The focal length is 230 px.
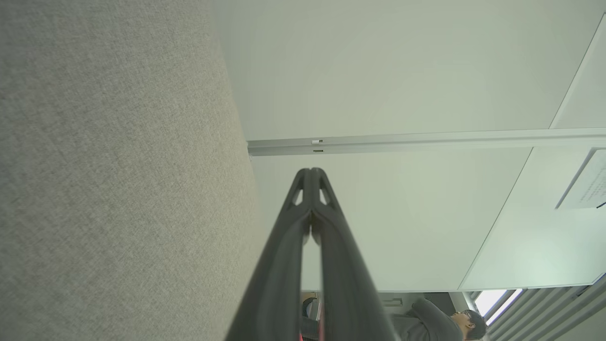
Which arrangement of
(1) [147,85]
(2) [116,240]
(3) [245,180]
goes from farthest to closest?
(3) [245,180] > (1) [147,85] > (2) [116,240]

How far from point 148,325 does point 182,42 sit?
0.251m

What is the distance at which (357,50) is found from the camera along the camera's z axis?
1.892 ft

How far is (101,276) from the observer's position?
0.443 feet

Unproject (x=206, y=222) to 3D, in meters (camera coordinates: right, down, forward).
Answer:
(-0.108, 0.064, 0.255)

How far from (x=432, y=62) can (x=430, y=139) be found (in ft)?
0.769

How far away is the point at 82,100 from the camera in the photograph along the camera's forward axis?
0.417 feet

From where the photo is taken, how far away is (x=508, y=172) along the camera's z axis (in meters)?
0.753

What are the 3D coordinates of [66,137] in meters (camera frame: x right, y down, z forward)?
(-0.127, -0.015, 0.118)

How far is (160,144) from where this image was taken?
0.189 meters

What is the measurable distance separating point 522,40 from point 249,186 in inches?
27.31

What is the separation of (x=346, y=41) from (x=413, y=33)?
15.4 cm

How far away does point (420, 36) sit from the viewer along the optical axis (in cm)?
53.7

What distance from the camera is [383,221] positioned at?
948 millimetres

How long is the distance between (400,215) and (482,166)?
32.8cm

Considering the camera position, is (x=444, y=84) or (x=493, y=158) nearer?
(x=444, y=84)

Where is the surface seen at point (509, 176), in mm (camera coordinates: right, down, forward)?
(689, 41, 762)

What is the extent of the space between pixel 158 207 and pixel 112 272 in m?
0.054

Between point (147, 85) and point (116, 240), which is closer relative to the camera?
point (116, 240)

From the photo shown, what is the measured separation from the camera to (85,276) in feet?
0.413

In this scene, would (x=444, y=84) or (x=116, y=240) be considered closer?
(x=116, y=240)

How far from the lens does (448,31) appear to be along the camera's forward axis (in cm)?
52.4

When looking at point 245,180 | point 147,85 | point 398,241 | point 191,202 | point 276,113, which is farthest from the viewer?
point 398,241
